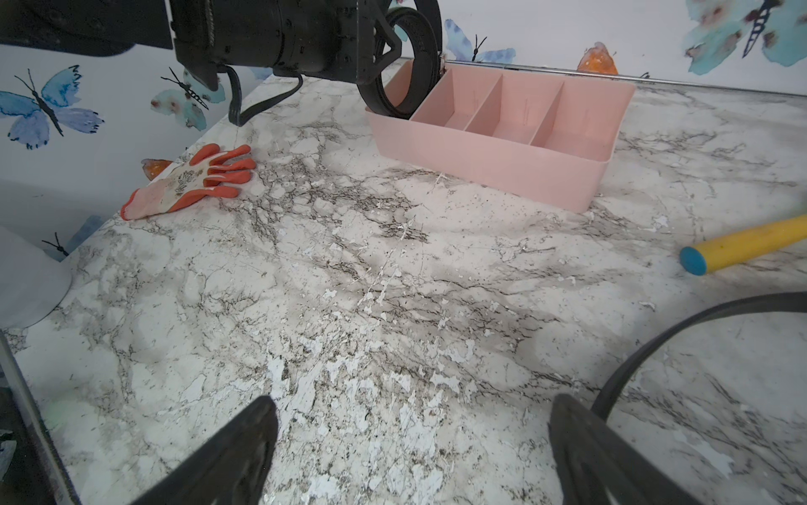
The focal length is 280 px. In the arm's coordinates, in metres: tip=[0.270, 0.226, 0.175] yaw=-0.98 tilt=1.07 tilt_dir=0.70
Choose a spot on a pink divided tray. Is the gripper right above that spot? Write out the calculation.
Pink divided tray: pixel (492, 162)
Where the gripper would land: (447, 438)
Gap right in the image ≈ 0.073 m
Gap up in the image ≈ 0.245 m
Image right, in the arm's axes = (cos(yaw), sin(yaw)) = (cos(-0.98), sin(-0.98)) = (0.557, -0.830)
Image up, in the arm's axes = (-sin(yaw), cos(yaw)) = (0.830, 0.557)
Move = gap right · image right + gap up · image up = 0.073 · (0.557, -0.830) + 0.245 · (0.830, 0.557) = (0.244, 0.076) m
Goal = tip + move = (0.270, 0.226) + (0.244, 0.076) = (0.514, 0.302) m
Distance to move = √(0.244² + 0.076²) = 0.256 m
Lined up (within 0.02 m)? 0.256 ≥ 0.02, so no
